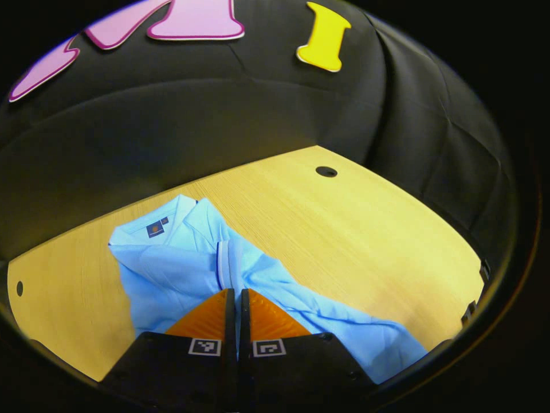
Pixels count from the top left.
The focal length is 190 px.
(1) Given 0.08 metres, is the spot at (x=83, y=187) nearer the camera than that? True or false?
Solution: false
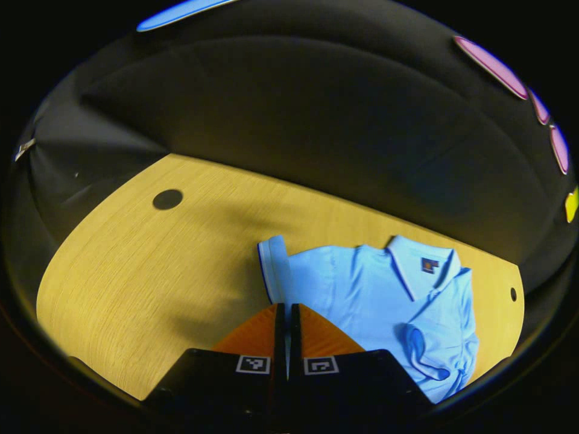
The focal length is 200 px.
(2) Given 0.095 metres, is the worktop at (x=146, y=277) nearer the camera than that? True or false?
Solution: false
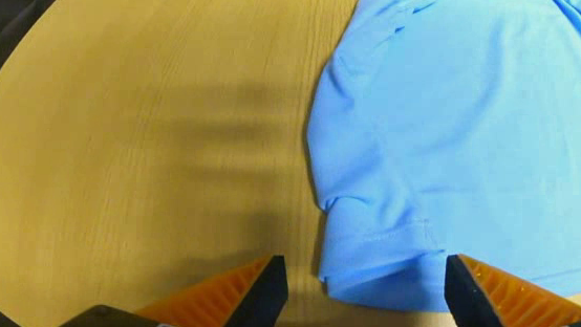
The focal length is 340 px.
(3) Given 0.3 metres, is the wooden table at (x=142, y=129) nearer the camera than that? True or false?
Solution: true
